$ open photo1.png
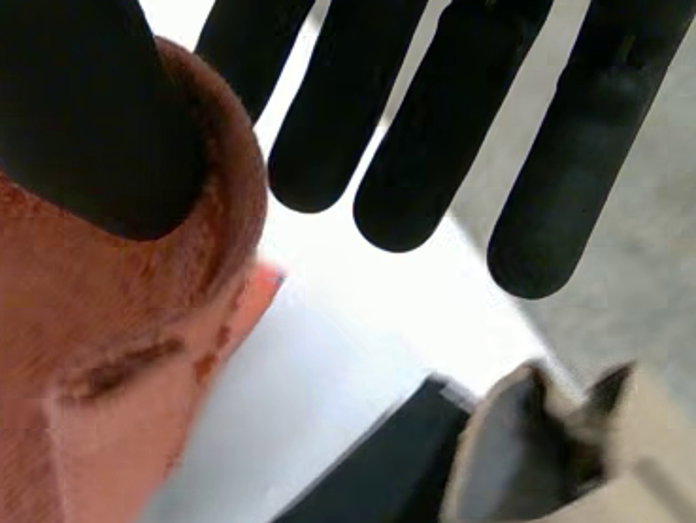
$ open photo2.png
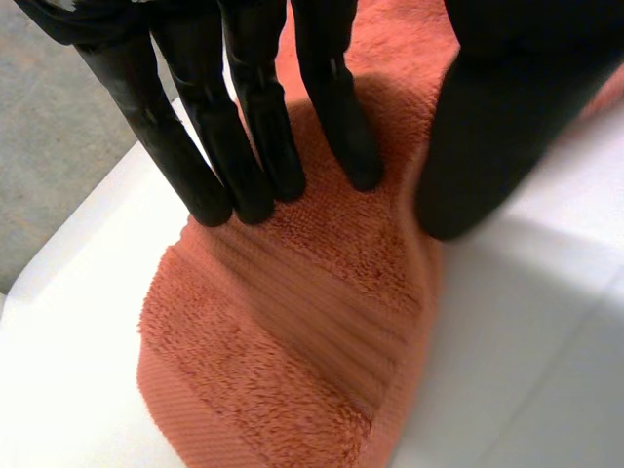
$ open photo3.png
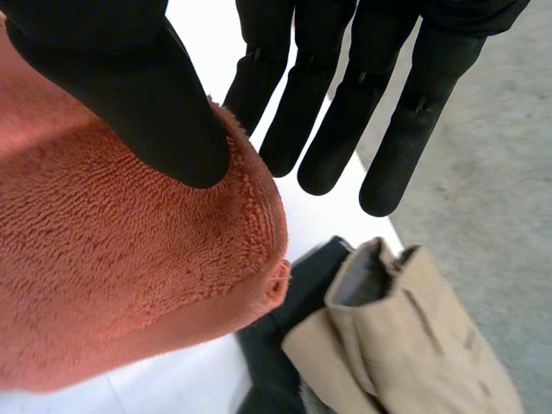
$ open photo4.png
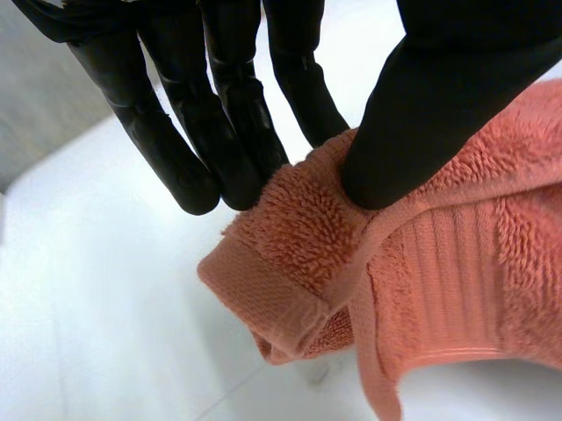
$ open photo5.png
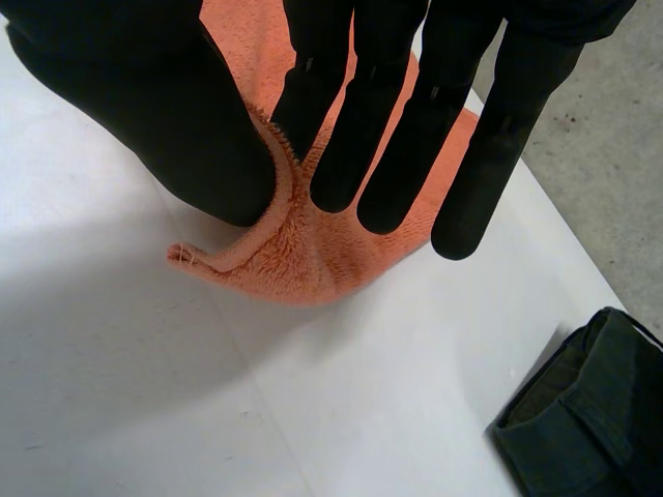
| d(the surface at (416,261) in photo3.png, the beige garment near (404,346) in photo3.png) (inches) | 3 |
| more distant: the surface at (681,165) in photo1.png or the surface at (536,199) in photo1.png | surface at (681,165) in photo1.png |
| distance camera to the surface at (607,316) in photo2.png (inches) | 4 |
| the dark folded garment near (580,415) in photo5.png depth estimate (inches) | 8 |
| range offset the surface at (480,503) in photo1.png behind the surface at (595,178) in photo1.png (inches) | 5 |
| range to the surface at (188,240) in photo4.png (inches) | 14 |
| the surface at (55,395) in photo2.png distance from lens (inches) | 9 |
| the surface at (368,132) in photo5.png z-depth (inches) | 5 |
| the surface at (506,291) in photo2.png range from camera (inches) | 4 |
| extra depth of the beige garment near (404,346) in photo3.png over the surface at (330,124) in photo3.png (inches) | 3 |
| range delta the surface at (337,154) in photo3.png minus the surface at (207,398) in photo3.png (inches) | -6 |
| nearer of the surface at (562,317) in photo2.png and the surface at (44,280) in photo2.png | surface at (562,317) in photo2.png |
